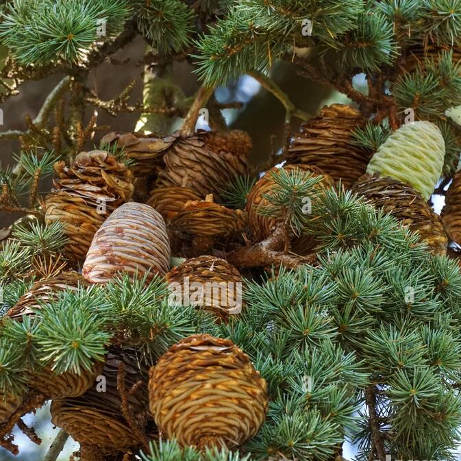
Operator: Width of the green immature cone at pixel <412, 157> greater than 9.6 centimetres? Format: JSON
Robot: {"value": false}
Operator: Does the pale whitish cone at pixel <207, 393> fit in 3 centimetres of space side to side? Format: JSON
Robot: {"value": false}
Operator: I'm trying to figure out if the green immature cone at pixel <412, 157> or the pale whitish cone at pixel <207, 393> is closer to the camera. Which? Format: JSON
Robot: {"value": "pale whitish cone"}
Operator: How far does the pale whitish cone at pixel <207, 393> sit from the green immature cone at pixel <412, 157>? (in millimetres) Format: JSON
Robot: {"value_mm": 285}
